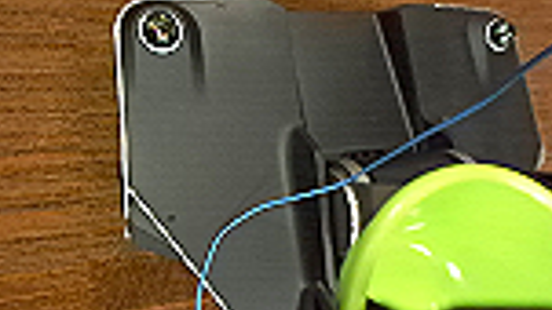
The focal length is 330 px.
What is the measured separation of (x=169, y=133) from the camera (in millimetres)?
405

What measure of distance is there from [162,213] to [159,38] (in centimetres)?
21.8

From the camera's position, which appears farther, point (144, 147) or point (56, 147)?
point (56, 147)

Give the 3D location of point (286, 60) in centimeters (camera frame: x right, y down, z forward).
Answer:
(1.5, -13.1, 45.8)

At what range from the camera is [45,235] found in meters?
0.579

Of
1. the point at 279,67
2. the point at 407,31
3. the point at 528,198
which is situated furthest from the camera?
the point at 407,31

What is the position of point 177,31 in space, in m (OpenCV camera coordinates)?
(-0.126, -0.158, 0.421)

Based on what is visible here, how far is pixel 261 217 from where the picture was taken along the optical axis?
0.402 meters

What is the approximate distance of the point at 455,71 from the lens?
54.6 cm

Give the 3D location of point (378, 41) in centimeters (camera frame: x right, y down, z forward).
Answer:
(17.1, -19.0, 55.8)

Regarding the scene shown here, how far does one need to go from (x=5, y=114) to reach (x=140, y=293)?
41.9cm

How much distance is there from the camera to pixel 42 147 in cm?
57.4

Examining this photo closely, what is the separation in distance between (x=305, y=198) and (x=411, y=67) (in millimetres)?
287

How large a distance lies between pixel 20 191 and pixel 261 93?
471 mm

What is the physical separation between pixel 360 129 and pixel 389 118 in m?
0.058

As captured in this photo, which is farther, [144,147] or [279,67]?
[279,67]

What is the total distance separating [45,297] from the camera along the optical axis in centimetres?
63.2

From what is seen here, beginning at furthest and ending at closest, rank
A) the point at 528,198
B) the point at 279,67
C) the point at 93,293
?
the point at 93,293 → the point at 279,67 → the point at 528,198

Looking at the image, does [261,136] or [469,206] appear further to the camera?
[261,136]

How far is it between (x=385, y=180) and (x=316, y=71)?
0.233 meters

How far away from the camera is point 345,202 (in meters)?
0.360

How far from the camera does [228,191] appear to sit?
0.403 metres

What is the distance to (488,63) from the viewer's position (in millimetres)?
565
